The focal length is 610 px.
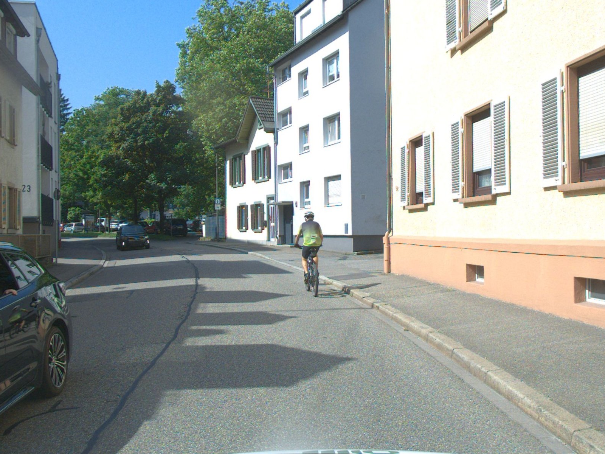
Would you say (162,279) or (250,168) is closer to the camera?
(162,279)

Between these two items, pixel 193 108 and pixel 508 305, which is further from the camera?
pixel 193 108

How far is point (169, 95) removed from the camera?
56.2 meters

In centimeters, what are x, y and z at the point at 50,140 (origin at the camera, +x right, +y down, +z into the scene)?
(-1408, -461, 3448)

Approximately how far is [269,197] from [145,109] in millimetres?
23871

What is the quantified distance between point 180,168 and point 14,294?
50.0 metres

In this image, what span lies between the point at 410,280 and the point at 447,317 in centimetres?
513

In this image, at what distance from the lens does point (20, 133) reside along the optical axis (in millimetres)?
23828

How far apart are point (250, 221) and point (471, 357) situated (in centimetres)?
3410

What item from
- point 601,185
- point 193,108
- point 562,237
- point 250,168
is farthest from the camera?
point 193,108

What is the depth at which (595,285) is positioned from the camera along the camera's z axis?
793 centimetres

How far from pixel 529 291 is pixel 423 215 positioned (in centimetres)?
523

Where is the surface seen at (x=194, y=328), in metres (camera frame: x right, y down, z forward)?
(-1.60, 1.44, 9.09)

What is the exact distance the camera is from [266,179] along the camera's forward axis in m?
37.5

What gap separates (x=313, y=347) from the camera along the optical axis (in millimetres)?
7732

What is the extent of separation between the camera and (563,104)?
327 inches

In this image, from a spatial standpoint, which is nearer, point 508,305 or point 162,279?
point 508,305

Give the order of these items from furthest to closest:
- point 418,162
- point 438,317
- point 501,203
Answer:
point 418,162 > point 501,203 > point 438,317

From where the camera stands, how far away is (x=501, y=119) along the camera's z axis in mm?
10133

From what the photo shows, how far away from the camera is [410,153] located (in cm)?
1514

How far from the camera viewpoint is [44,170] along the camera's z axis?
33298 millimetres

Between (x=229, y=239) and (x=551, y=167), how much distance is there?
1439 inches

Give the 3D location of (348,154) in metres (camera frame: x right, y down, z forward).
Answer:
(2.10, -3.16, 27.94)
